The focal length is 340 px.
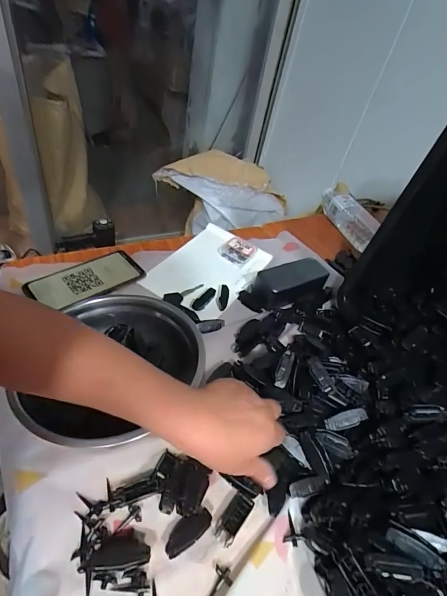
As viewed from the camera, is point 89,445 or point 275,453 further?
point 275,453

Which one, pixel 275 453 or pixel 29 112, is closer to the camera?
pixel 275 453

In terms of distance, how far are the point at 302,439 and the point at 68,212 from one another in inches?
48.04

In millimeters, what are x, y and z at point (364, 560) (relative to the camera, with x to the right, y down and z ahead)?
(128, 239, 310)

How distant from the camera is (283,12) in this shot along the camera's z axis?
93.0cm

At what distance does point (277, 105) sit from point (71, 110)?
2.388ft

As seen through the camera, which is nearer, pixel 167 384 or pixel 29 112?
pixel 167 384

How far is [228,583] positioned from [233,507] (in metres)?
0.061

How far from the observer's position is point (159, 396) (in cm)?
28.4

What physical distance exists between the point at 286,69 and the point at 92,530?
131.7 centimetres

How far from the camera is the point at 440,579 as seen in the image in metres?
0.305

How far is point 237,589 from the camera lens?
297 mm

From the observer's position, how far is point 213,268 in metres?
0.607

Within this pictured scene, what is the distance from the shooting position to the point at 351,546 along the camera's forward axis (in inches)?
12.44

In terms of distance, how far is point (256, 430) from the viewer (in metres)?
0.299

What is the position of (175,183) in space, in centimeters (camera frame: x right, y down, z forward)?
(-17.6, -41.9, 124.1)

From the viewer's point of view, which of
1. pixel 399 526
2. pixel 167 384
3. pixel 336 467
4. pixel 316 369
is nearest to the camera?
pixel 167 384

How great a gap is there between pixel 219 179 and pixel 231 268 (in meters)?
0.698

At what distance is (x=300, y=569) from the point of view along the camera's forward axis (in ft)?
1.058

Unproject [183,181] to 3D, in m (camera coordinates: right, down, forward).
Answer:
(-0.142, -0.415, 1.212)

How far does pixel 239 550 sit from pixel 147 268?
421mm

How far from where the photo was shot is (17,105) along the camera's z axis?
1.018 metres

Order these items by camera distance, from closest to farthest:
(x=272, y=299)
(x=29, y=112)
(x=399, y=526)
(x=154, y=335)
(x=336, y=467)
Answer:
(x=399, y=526) < (x=336, y=467) < (x=154, y=335) < (x=272, y=299) < (x=29, y=112)
